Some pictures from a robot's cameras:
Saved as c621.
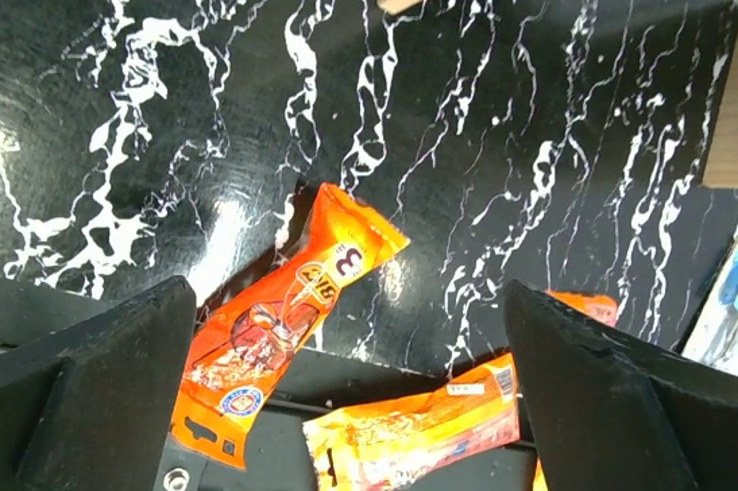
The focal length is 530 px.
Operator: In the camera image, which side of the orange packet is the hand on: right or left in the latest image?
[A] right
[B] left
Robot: A
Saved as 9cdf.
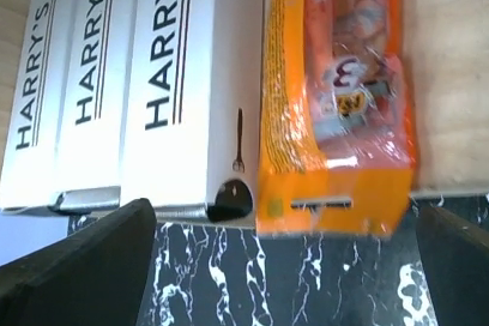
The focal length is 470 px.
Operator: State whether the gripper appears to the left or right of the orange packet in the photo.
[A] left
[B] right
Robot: A
